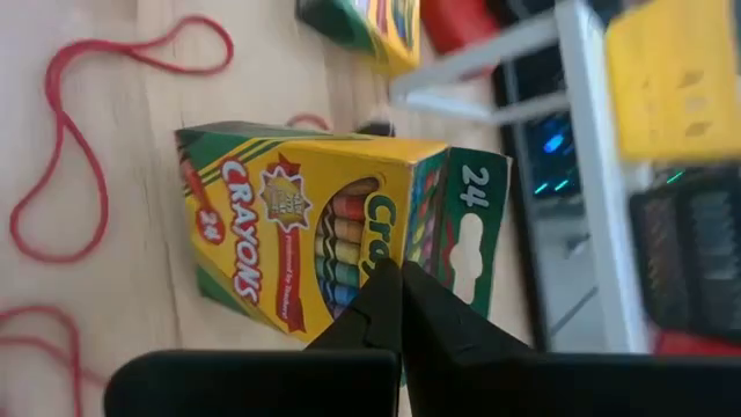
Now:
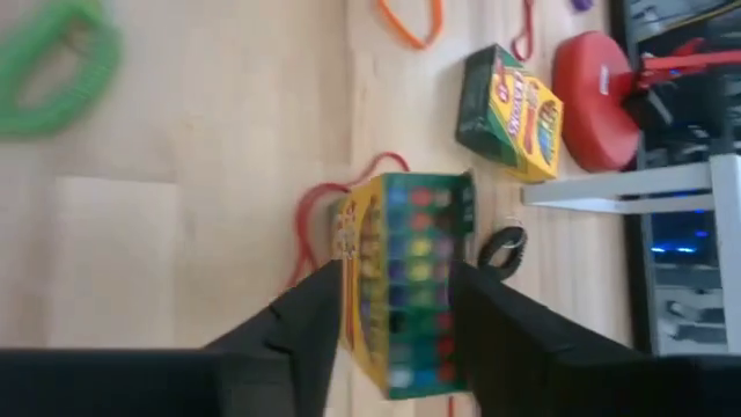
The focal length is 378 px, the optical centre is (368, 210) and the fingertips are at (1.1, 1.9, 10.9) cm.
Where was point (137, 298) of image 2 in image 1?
out of view
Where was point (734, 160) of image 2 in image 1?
[575, 3]
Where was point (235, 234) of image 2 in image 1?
out of view
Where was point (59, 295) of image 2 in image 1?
out of view
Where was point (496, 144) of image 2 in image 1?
[344, 20]
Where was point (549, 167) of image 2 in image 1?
[409, 54]
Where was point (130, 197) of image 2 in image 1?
out of view
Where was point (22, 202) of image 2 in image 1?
out of view
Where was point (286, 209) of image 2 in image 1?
[33, 65]
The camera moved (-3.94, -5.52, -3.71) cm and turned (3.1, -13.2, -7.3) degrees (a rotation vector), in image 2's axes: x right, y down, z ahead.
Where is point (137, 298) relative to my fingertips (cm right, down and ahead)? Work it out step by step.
Match in image 1: out of view, so can't triangulate
Depth ≈ 15.6 cm
Right of the camera = (x − centre x) × depth / focal length = (137 − 368) × 15.6 / 378 = -9.5 cm
Down from the camera = (y − centre y) × depth / focal length = (298 − 210) × 15.6 / 378 = 3.6 cm
From the fingertips = (right, down, depth) − fingertips = (-9.5, 3.6, 15.6) − (1.1, 1.9, 10.9) = (-10.6, 1.7, 4.7) cm
If I closed now, would that point be between the fingertips? no
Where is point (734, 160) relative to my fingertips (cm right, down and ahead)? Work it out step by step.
Match in image 1: (575, 3)
Lens distortion: small
With the camera's turn undone = (575, 3) rotated by (-3.1, 13.2, 7.3) degrees = (728, 32)
Shift in y = 32 − 160 = -128 px
Pixels from centre = 32 − 210 = -178 px
Depth = (focal length × move down − pixels from centre × move ahead) / shift = (378 × (-5.52) − (-178) × (-3.71)) / (-128) = (-2086.56 − 660.38) / (-128) = -2746.94 / (-128) = 21.5 cm
Right of the camera ≈ 21.1 cm
Down from the camera ≈ -2.9 cm
From the fingertips = (right, down, depth) − fingertips = (21.1, -2.9, 21.5) − (1.1, 1.9, 10.9) = (20.0, -4.8, 10.6) cm
If I closed now, would that point be between the fingertips? no
